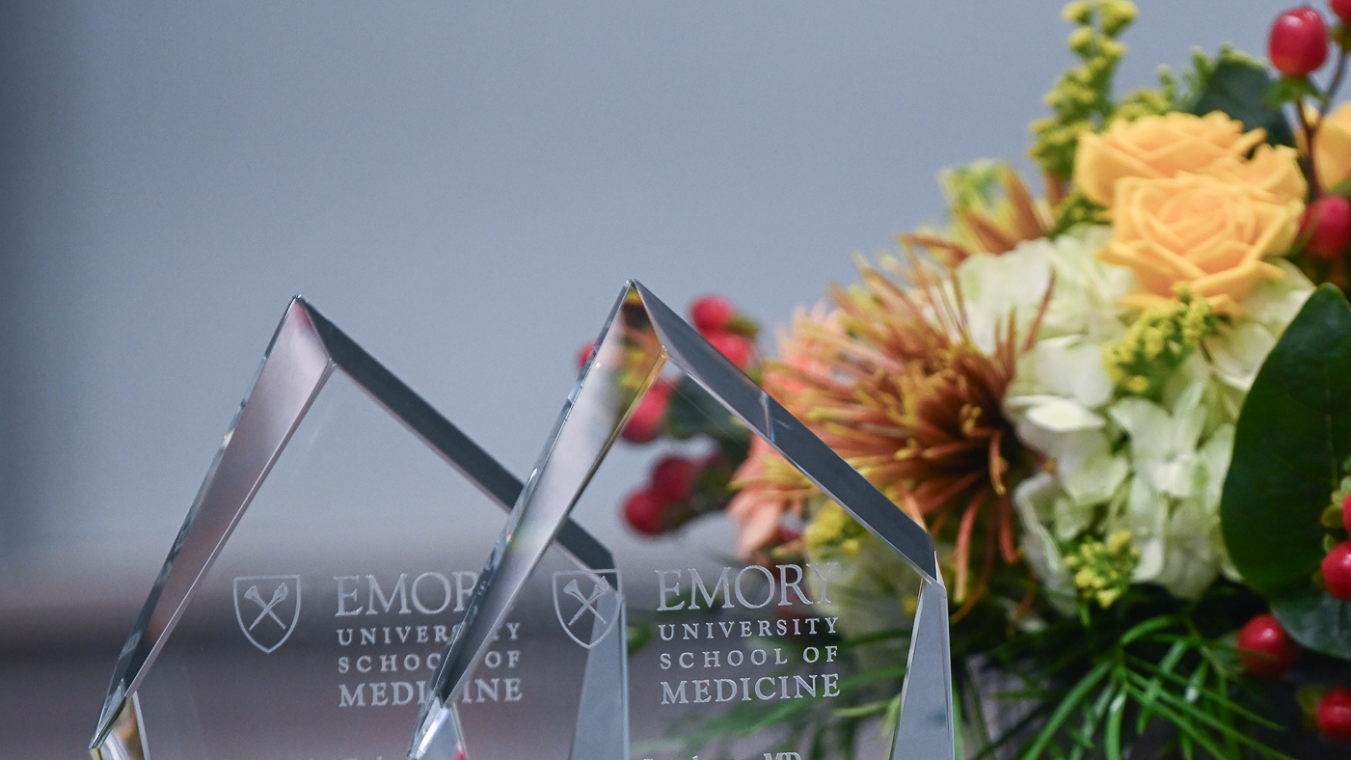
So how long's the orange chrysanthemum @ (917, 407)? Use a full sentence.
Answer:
The real-world length of the orange chrysanthemum @ (917, 407) comes to approximately 11.1cm.
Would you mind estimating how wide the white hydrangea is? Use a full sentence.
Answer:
In reality, the white hydrangea is 13.0cm wide.
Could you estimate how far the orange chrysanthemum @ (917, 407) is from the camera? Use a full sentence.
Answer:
The distance from the camera to the orange chrysanthemum @ (917, 407) is 91.3cm.
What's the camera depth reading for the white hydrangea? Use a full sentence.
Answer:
Relative to the camera, the white hydrangea sits at a depth of 91.3cm.
